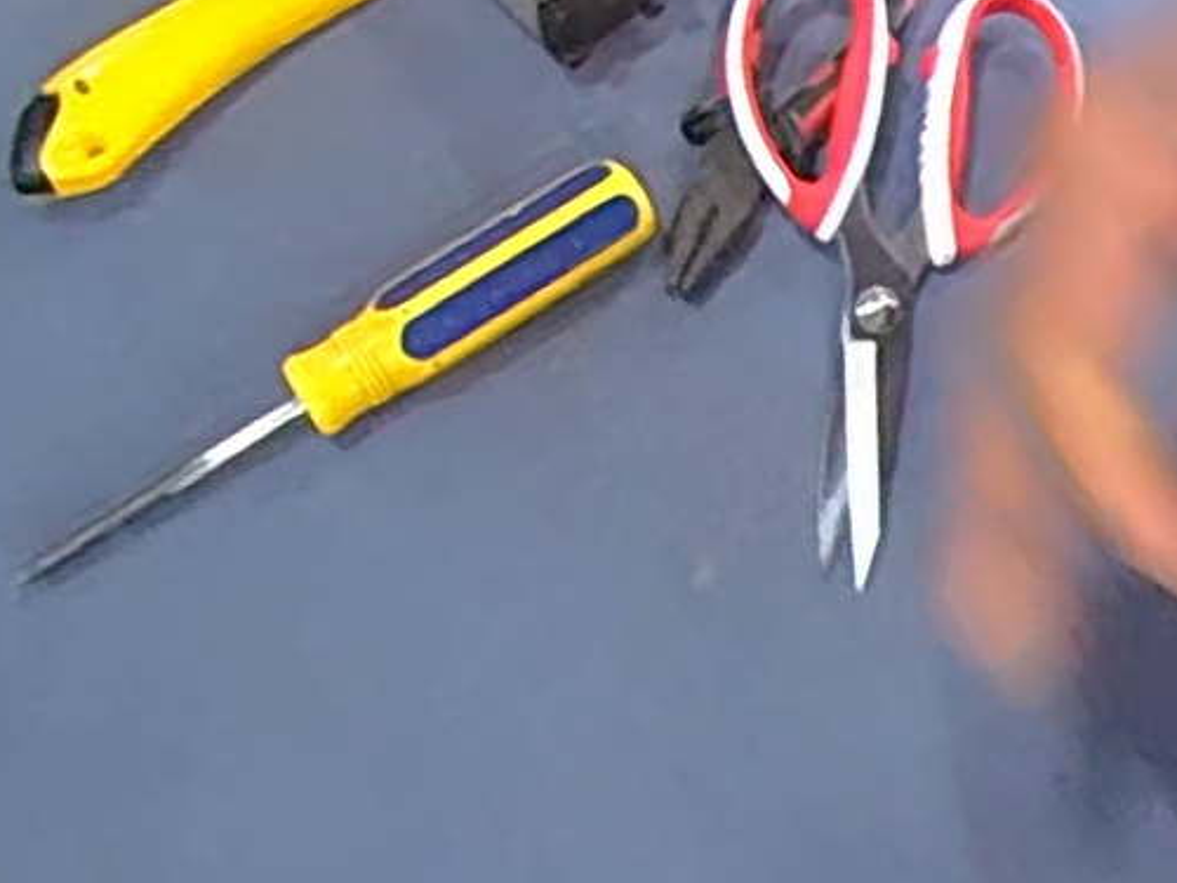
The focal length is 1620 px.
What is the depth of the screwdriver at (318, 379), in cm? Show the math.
Opposite edges: (28, 569), (645, 185)
Physical span parallel to the image plane ≈ 20.5 cm
Span in the image = sqrt((645 - 28)^2 + (569 - 185)^2) = 727 px
Distance = focal length * physical span / span in the image = 1620 * 20.5 / 727 = 45.7 cm
